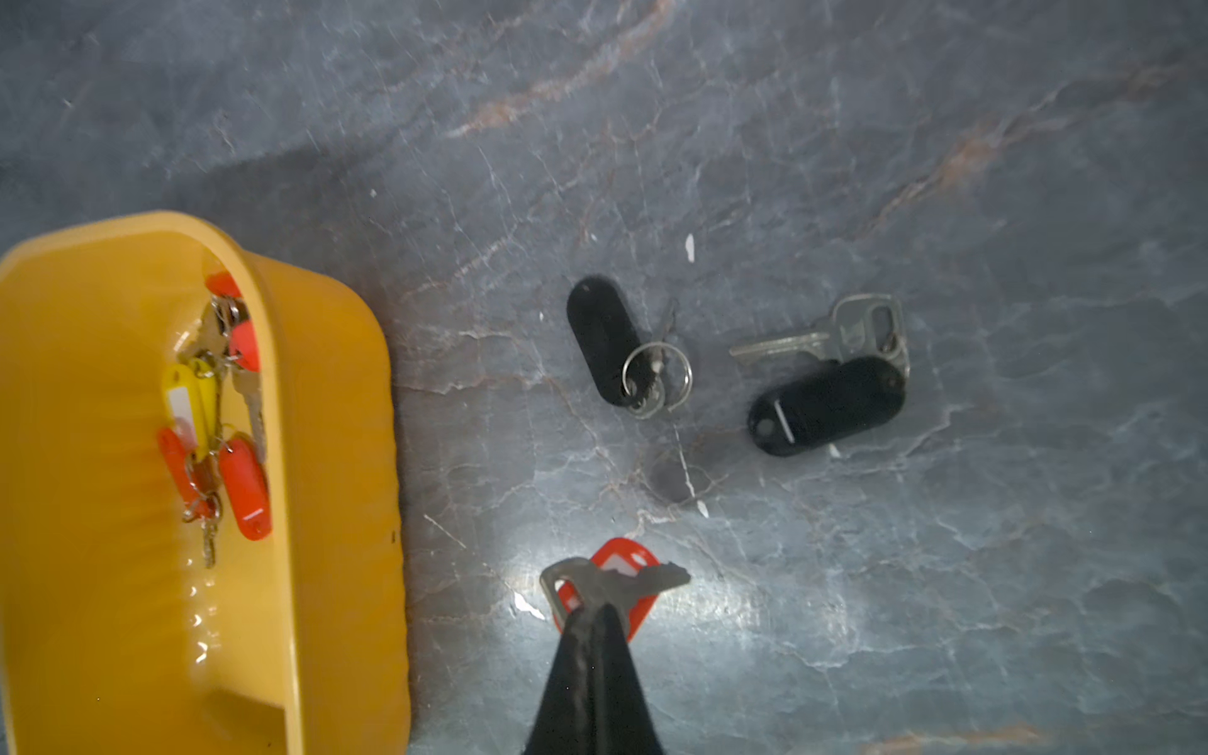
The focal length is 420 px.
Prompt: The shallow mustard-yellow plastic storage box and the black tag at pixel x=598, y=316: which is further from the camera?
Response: the shallow mustard-yellow plastic storage box

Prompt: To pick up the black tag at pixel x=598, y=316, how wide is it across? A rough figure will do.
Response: 2 cm

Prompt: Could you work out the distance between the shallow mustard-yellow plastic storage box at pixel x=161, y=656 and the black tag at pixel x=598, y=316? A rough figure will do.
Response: 28 cm

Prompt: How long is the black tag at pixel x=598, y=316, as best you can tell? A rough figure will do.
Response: 5 cm

